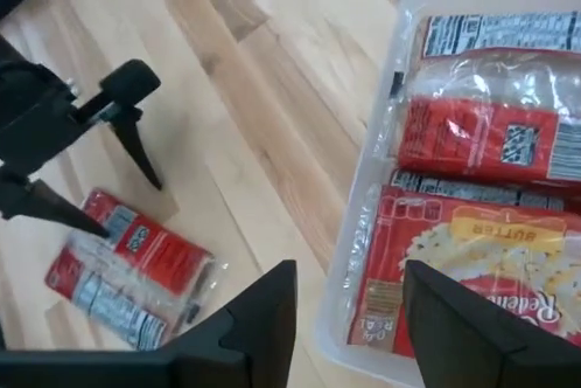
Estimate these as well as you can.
[request] Can the hand, opened 190 mm, get around the popcorn bag near (137, 276)?
[reply] yep
[request] i need the depth for the popcorn bag near (137, 276)
[reply] 332 mm
